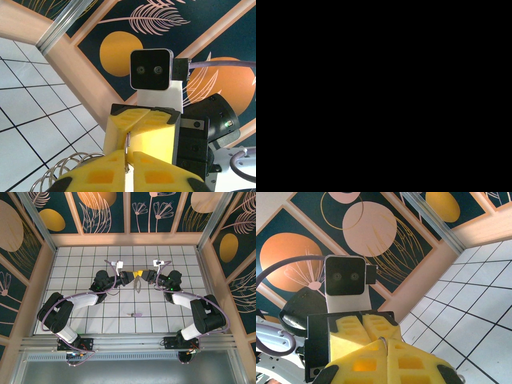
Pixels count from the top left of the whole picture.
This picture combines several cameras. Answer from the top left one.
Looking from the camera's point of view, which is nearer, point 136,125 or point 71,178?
point 71,178

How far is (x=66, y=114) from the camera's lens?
508mm

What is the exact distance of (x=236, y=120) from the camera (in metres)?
0.215

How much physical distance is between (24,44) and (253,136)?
2.938 feet

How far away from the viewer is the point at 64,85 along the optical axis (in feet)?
2.046

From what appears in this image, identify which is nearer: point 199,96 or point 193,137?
point 193,137

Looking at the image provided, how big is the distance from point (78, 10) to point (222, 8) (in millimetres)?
529

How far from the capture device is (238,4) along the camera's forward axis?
56.0 cm

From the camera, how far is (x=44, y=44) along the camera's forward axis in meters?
0.702

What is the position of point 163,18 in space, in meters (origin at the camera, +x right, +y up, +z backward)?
(0.129, 0.287, -0.616)

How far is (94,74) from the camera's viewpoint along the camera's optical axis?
0.699 metres

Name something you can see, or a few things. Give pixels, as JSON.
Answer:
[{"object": "keyring", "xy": [127, 145]}]

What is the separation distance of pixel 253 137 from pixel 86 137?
590 mm

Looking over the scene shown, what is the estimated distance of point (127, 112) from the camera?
139mm

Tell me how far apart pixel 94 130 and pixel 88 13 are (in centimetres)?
46.7

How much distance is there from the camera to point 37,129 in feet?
1.262

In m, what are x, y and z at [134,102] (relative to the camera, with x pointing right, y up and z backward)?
(0.025, -0.028, -0.679)

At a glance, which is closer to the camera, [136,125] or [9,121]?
[136,125]
